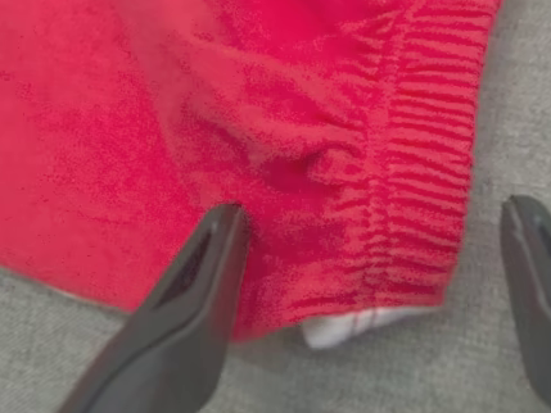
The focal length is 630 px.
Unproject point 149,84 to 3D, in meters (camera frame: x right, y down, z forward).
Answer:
(-0.026, -0.026, 0.134)

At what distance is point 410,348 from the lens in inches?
4.08

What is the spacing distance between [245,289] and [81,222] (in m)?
0.041

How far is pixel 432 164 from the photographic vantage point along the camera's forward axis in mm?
104

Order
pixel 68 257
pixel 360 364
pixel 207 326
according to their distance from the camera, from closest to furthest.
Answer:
pixel 207 326
pixel 360 364
pixel 68 257

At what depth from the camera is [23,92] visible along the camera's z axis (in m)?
0.152

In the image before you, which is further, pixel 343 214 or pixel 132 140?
pixel 132 140

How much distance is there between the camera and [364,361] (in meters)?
0.106

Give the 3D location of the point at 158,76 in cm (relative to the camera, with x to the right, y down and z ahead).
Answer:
(-2.3, -2.6, 12.9)

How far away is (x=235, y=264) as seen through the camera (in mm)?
98

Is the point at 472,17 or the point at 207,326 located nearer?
the point at 207,326

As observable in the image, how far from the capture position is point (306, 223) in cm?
10.9

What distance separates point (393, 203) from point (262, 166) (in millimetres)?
26

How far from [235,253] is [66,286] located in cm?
5.0

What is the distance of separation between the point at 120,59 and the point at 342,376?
0.084 metres

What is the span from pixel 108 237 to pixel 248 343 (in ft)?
0.121

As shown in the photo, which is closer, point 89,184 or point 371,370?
point 371,370

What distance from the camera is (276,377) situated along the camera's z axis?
0.367 feet

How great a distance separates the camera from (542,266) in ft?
0.275

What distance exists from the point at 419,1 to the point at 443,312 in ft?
0.193

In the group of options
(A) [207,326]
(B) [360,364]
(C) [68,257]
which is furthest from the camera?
(C) [68,257]

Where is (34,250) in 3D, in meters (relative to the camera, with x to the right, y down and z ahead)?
(-0.049, 0.008, 0.139)

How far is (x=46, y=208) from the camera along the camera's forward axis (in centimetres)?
14.0
